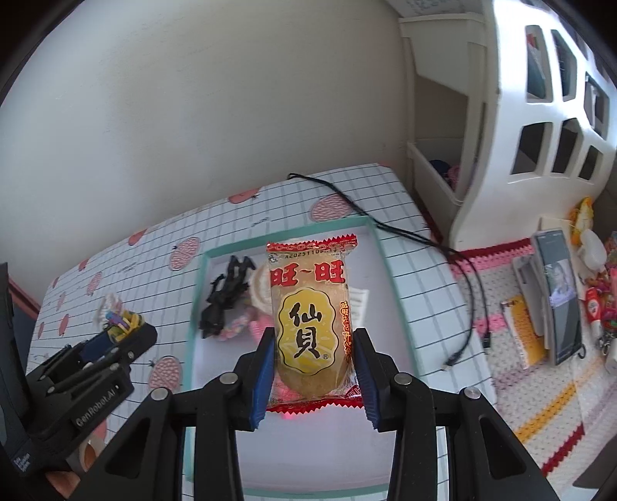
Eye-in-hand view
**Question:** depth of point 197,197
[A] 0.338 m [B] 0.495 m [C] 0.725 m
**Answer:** [B]

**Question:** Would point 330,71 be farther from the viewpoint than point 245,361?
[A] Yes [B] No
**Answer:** [A]

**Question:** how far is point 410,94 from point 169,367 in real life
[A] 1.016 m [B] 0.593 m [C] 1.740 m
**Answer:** [B]

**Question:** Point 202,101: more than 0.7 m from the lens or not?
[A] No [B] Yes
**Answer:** [A]

